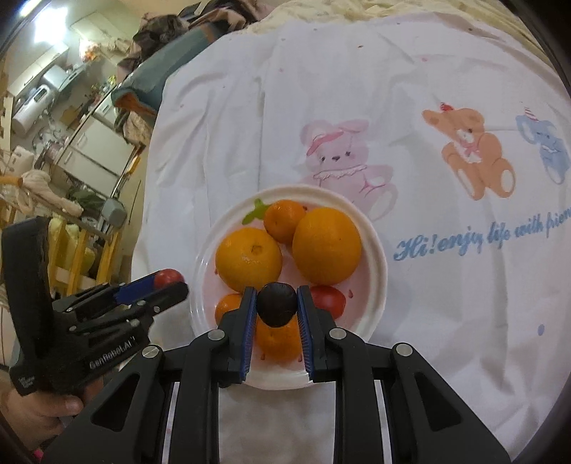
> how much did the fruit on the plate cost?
Can't tell from a photo.
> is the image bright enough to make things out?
Yes, it's well lit.
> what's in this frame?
A black two-fingered gripper is over a plate of orange and red fruit on a white cloth printed with cartoon bears, with a cluttered area in the background.
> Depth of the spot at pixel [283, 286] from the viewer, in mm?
116
